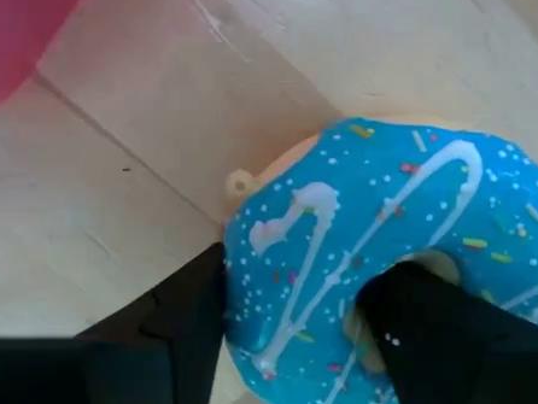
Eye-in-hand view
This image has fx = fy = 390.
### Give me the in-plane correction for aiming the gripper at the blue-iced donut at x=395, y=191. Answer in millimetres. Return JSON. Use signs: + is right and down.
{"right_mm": 14, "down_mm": -31}

